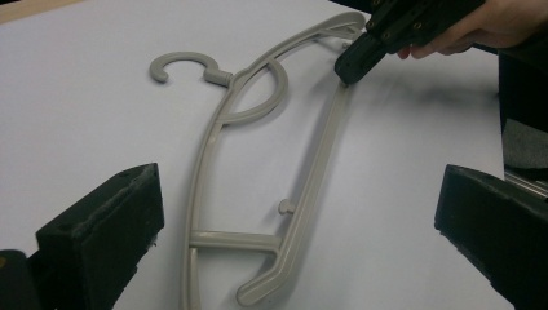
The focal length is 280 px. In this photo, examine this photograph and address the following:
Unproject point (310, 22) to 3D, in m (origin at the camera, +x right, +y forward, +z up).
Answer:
(0.053, 0.402, 0.191)

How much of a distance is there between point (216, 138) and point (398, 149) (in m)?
0.160

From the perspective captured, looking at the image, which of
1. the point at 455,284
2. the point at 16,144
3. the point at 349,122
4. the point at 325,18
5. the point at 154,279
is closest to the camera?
the point at 154,279

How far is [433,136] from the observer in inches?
10.56

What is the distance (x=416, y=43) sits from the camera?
0.214m

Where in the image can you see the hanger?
(259, 168)

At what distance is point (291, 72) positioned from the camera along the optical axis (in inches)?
12.14

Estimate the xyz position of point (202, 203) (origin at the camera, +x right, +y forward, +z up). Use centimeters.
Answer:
(-4.9, 19.0, -3.3)

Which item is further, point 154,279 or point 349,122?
point 349,122

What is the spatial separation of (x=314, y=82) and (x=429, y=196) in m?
0.160

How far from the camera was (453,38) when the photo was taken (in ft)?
0.712

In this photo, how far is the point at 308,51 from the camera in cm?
34.6

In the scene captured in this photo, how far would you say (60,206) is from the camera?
17.5 centimetres

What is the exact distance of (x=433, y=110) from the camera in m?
0.296

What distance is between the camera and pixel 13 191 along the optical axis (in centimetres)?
17.7

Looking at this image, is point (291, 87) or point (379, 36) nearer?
point (379, 36)

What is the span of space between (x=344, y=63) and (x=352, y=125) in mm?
57

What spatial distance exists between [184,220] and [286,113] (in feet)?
0.443
